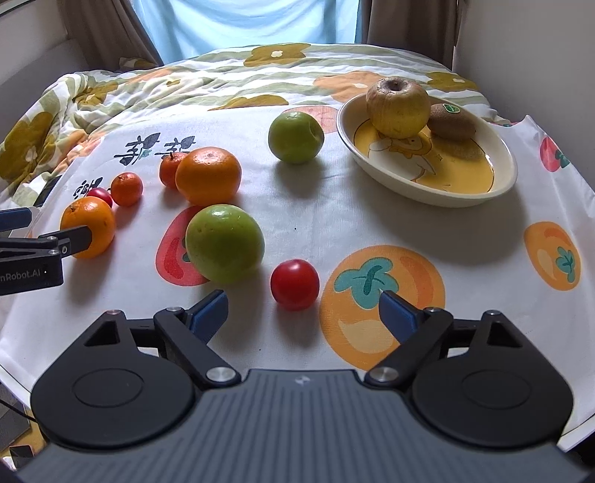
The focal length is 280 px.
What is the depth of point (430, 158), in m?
0.266
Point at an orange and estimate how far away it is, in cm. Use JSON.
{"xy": [209, 175], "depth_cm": 21.6}
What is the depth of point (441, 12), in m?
0.957
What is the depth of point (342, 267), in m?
0.199
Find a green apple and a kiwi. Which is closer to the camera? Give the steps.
Green apple: pixel (224, 239), depth: about 16.5 cm
Kiwi: pixel (449, 121), depth: about 26.5 cm
Compare the depths: 16.5 < 26.5
Answer: green apple
